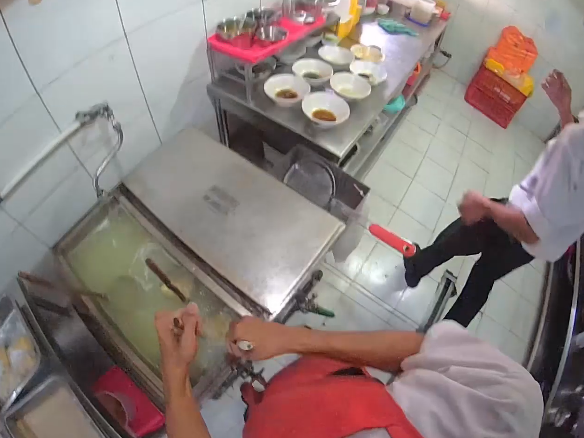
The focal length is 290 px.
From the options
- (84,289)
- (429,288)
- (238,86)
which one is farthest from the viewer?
(429,288)

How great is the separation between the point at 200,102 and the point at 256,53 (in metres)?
0.31

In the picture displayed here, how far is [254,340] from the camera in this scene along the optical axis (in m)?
0.46

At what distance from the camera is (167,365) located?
370mm

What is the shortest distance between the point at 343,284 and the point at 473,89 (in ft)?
8.01

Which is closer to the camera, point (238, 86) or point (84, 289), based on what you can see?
point (84, 289)

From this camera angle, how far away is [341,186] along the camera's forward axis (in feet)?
2.86

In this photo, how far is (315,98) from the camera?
90.7 cm

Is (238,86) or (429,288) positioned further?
(429,288)

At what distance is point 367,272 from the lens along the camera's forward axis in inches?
62.62

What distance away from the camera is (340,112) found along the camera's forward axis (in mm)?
918

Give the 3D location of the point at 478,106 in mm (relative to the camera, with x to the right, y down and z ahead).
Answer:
(1980, -1110, 2357)

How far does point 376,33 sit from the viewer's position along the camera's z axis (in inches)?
50.72

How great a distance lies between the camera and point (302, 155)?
0.92 meters

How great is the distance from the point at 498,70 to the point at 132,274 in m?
3.08

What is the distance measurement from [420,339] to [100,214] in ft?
2.89

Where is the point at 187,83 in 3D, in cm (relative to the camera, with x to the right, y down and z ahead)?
(-38.2, -49.4, 91.6)

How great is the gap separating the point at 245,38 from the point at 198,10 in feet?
0.66

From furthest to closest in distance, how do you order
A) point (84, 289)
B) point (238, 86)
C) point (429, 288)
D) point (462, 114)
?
point (462, 114) > point (429, 288) > point (238, 86) > point (84, 289)

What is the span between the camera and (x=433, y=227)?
1.73 metres

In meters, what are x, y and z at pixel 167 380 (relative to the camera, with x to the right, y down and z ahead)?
(-0.192, 0.265, 0.375)

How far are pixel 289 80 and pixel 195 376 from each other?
39.83 inches
